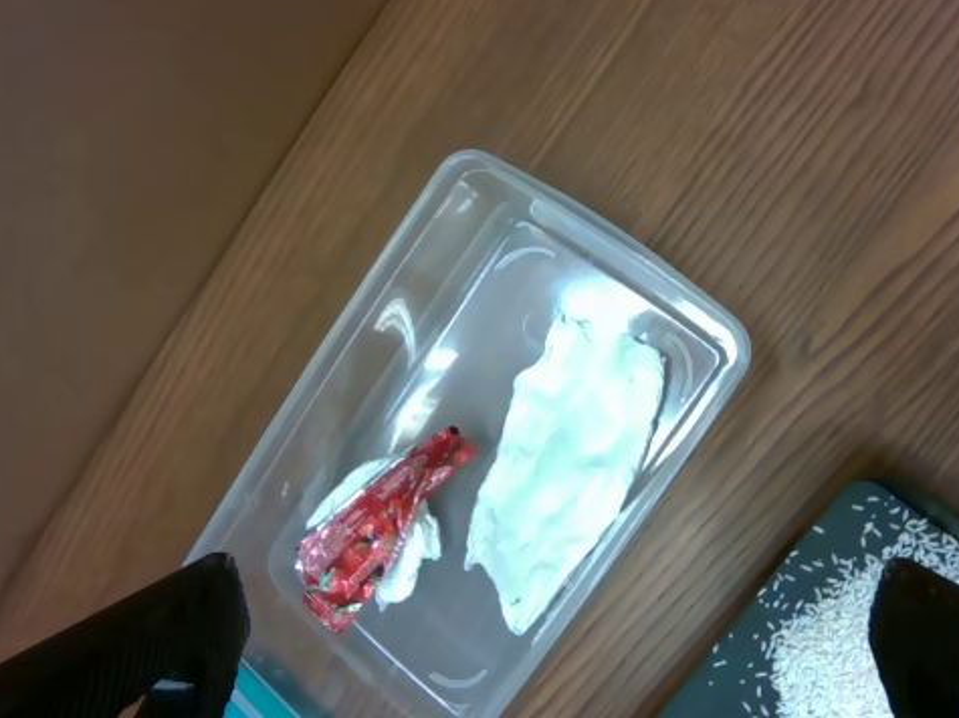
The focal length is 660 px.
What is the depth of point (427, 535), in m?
0.420
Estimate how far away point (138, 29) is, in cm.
35.4
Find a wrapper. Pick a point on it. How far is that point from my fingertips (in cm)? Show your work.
Where the fingertips would meet: at (553, 592), depth ≈ 9.5 cm
Wrapper: at (382, 525), depth ≈ 40.2 cm
Forward = object depth - fingertip depth = 40.2 - 9.5 = 30.7 cm
Right of the fingertips ≈ -10.6 cm
Down from the fingertips ≈ 7.2 cm
Straight-line distance = √(forward² + right² + down²) = √(30.7² + (-10.6)² + 7.2²) = 33.3 cm
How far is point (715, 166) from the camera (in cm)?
40.3
